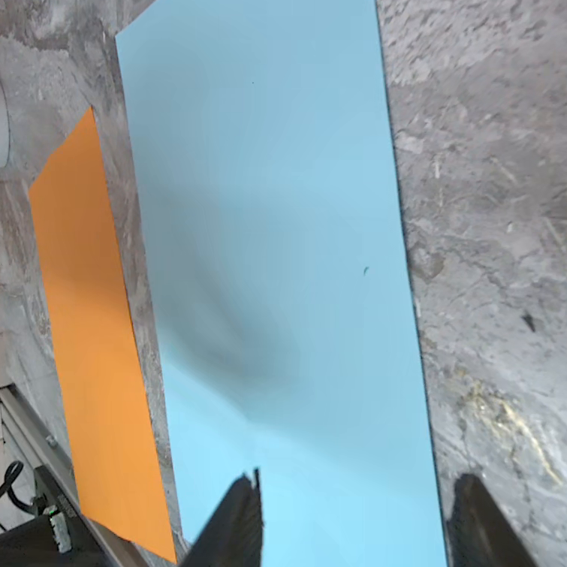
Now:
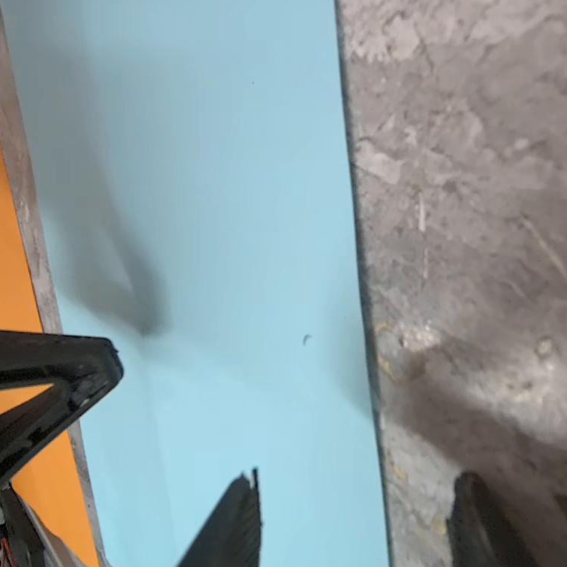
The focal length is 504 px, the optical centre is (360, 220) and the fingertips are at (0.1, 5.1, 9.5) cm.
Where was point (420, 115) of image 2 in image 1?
[433, 110]
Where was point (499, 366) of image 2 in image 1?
[487, 248]
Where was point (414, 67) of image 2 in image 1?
[428, 84]
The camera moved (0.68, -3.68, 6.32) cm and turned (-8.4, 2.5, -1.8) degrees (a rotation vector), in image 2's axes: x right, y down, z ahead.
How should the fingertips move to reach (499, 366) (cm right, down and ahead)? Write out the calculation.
Match in image 1: (487, 248)
Lens distortion: small
With the camera's turn undone = (487, 248) rotated by (8.4, -2.5, 1.8) degrees = (464, 178)
Disparity in y = 178 - 366 = -188 px
Pixels from centre = 178 - 220 = -42 px
Depth = (focal length * move down - pixels from centre * move ahead) / disparity = (504 * (-3.68) - (-42) * 6.32) / (-188) = (-1854.72 - (-265.44)) / (-188) = -1589.28 / (-188) = 8.5 cm
Right of the camera = (x - centre x) * depth / focal length = (499 - 360) * 8.5 / 504 = 2.3 cm
Down from the camera = (y - centre y) * depth / focal length = (366 - 220) * 8.5 / 504 = 2.5 cm
From the fingertips = (right, down, depth) - fingertips = (2.3, 2.5, 8.5) - (0.1, 5.1, 9.5) = (2.2, -2.6, -1.0) cm
Would the fingertips close on that exact spot? no
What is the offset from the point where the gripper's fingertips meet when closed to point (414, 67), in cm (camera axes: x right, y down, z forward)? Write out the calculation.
Match in image 1: (428, 84)
Lens distortion: small, but non-square pixels can throw off triangulation
Depth by eye ≈ 8.8 cm
Right of the camera ≈ 0.9 cm
Down from the camera ≈ -2.5 cm
From the fingertips = (right, down, depth) - fingertips = (0.9, -2.5, 8.8) - (0.1, 5.1, 9.5) = (0.8, -7.6, -0.7) cm
Would the fingertips close on that exact spot? no
